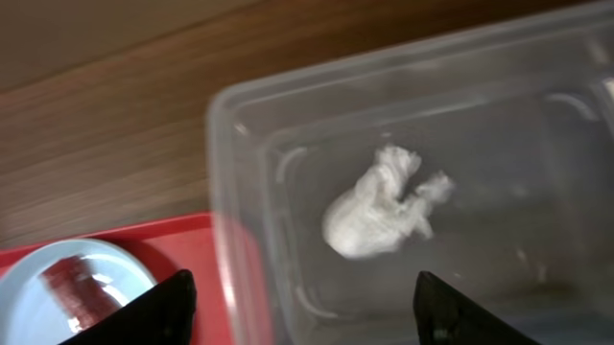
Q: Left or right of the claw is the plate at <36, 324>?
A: left
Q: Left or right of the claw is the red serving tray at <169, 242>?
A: left
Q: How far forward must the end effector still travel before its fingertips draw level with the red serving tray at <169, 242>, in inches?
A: 6.2 inches
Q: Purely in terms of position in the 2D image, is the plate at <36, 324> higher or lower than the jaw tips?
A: lower
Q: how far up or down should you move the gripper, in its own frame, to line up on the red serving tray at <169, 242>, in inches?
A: 4.1 inches down
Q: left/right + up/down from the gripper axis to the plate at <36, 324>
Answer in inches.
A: 9.4 inches left, 6.6 inches down
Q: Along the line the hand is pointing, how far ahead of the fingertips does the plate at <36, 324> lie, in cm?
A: 12.1 centimeters
